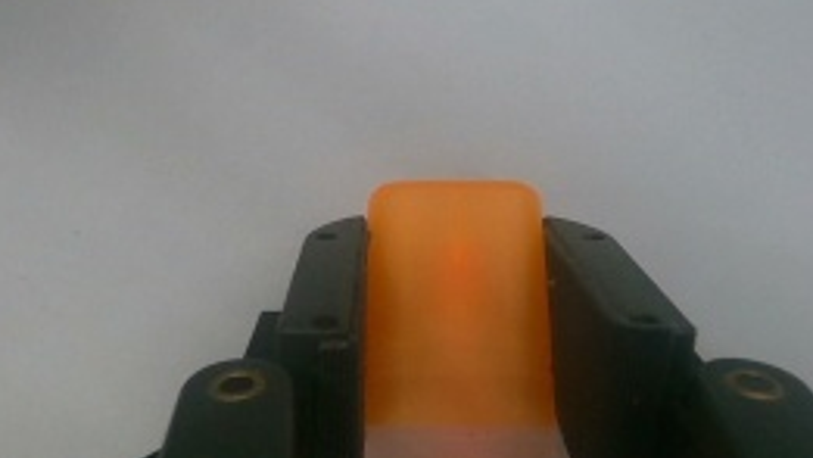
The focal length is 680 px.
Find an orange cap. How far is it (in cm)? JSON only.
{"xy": [456, 257], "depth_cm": 8.3}
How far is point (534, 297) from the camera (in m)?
0.08
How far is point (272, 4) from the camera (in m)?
0.14
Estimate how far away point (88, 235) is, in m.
0.12
